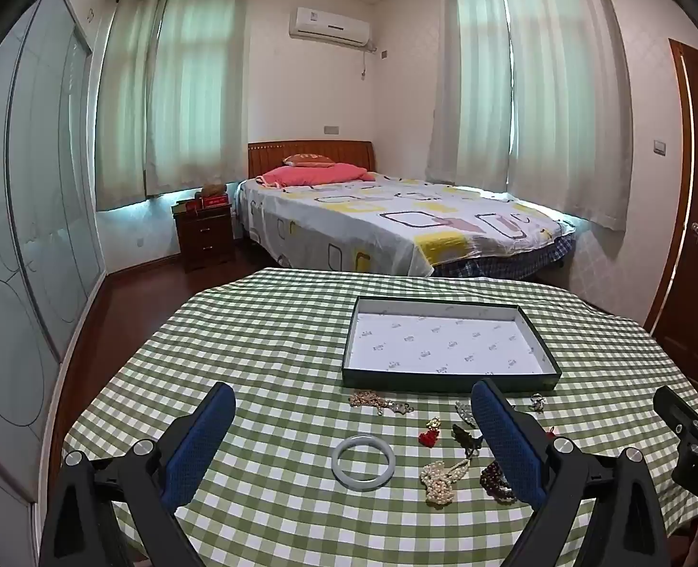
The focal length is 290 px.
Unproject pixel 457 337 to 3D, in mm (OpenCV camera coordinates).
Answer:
(192, 94, 485)

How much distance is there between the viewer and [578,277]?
59.51 inches

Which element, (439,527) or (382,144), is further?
(382,144)

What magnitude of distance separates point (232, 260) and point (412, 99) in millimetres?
2207

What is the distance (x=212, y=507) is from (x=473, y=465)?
0.288 meters

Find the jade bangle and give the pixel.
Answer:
(363,461)

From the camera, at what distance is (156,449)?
0.062 metres

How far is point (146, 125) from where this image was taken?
1.663 metres

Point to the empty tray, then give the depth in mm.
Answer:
[445,382], 361 mm

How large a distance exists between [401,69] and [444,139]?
3.363 feet

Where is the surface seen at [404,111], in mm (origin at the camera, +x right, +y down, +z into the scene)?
(536, -1699, 2491)

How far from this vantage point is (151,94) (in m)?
1.553

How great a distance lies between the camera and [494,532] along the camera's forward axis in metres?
0.180

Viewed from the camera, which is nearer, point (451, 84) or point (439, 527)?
point (439, 527)

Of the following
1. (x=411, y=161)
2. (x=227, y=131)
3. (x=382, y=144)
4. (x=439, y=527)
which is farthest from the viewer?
(x=382, y=144)

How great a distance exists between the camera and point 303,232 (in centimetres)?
134.7

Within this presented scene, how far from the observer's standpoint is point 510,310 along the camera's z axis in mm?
525

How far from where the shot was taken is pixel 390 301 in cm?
55.3

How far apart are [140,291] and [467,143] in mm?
2686
